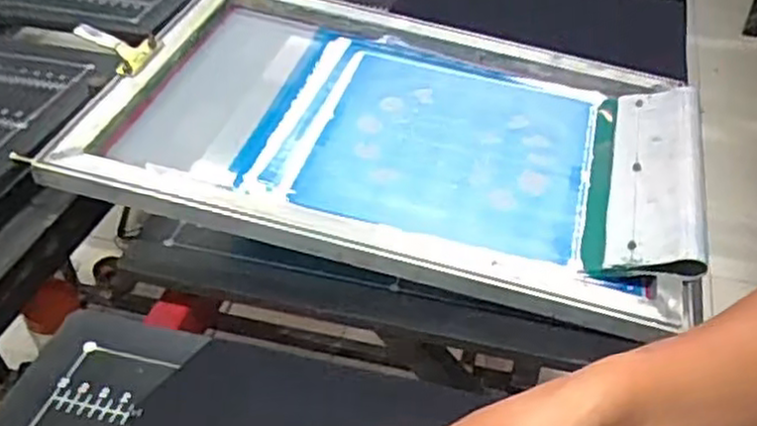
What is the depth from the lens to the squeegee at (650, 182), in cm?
85.7
